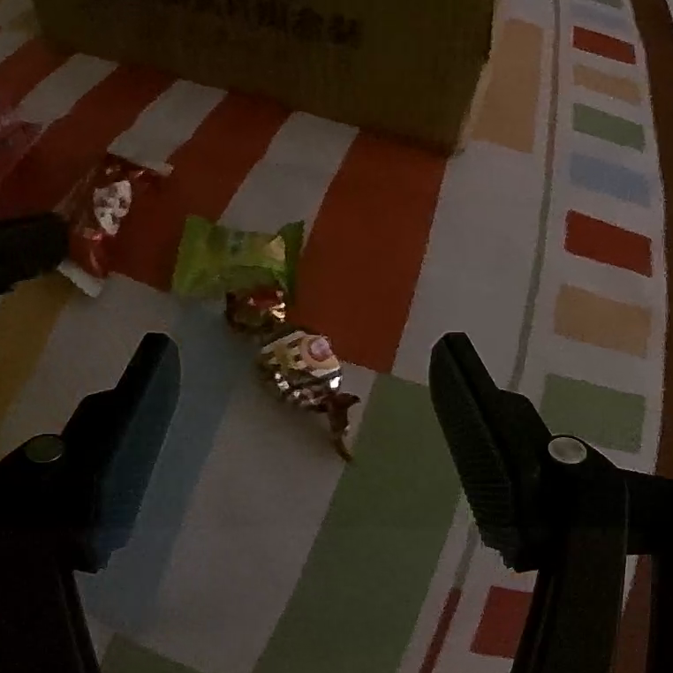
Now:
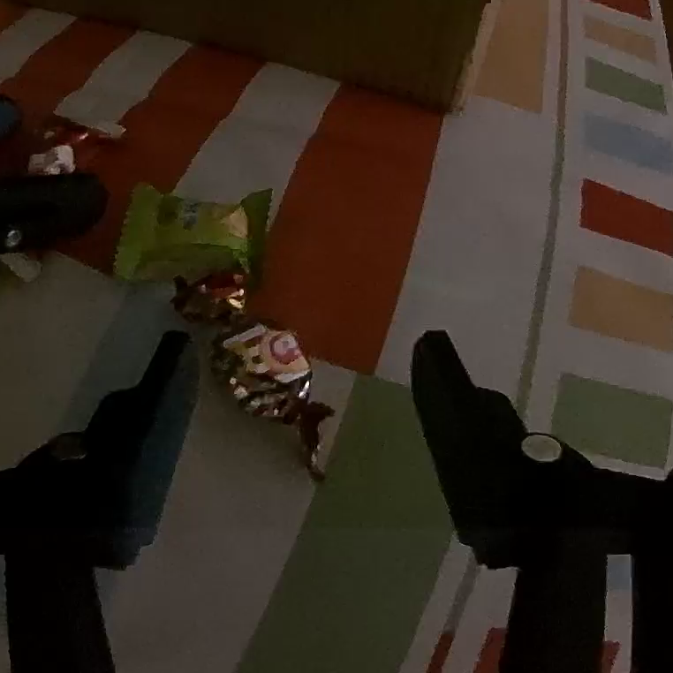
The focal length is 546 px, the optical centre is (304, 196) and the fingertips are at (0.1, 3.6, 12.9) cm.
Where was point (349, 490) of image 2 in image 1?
[372, 471]
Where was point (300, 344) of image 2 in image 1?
[332, 346]
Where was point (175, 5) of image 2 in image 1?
[210, 58]
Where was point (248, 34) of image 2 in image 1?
[276, 85]
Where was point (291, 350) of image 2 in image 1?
[325, 350]
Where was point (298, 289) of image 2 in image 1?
[327, 302]
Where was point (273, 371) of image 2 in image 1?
[310, 367]
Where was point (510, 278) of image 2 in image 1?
[504, 294]
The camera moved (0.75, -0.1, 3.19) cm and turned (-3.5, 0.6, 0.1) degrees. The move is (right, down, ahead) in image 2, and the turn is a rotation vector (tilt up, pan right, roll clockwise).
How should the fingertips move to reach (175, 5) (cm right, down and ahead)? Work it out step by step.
In image 1: (210, 58)
Lens distortion: too large to triangulate
Depth ≈ 20.3 cm
Right of the camera ≈ -5.1 cm
Down from the camera ≈ -7.6 cm
From the fingertips = (right, down, depth) − fingertips = (-5.1, -7.6, 20.3) − (0.1, 3.6, 12.9) = (-5.2, -11.2, 7.4) cm
Between the fingers? no
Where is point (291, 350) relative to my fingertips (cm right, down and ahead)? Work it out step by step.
In image 1: (325, 350)
Lens distortion: small
Without the rotation = (325, 350) rotated by (3.5, -0.6, -0.1) degrees = (319, 314)
Parallax in y = 314 − 350 = -36 px
Pixels from centre = 314 − 196 = 118 px
Depth = (focal length × move down − pixels from centre × move ahead) ÷ parallax = (546 × (-0.1) − 118 × 3.19) ÷ (-36) = (-54.6 − 376.42) ÷ (-36) = -431.02 ÷ (-36) = 12.0 cm
Right of the camera = (x − centre x) × depth ÷ focal length = (291 − 304) × 12.0 ÷ 546 = -0.3 cm
Down from the camera = (y − centre y) × depth ÷ focal length = (350 − 196) × 12.0 ÷ 546 = 3.4 cm
From the fingertips = (right, down, depth) − fingertips = (-0.3, 3.4, 12.0) − (0.1, 3.6, 12.9) = (-0.4, -0.2, -0.9) cm
Between the fingers? yes
